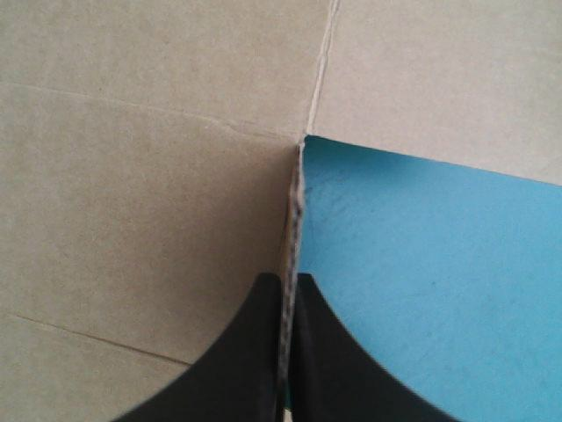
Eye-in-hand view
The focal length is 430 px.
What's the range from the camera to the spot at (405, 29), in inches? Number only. 9.5
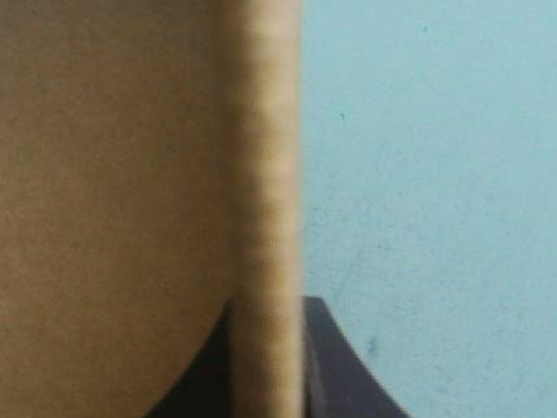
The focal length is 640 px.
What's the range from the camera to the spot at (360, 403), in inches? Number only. 3.3
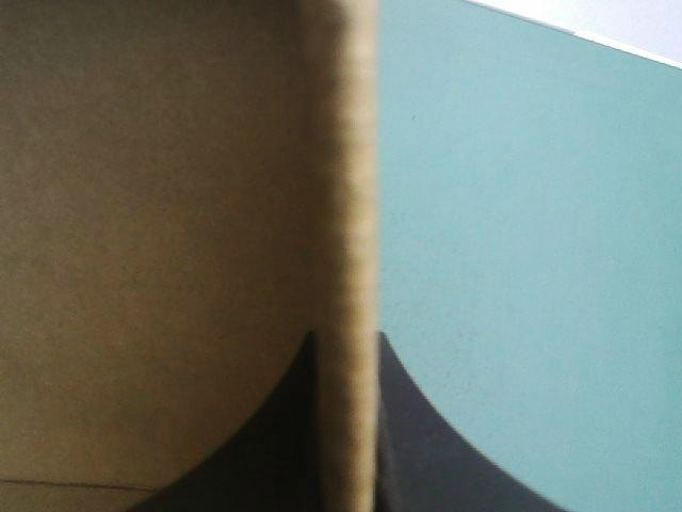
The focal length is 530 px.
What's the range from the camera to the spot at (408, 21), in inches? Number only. 19.4
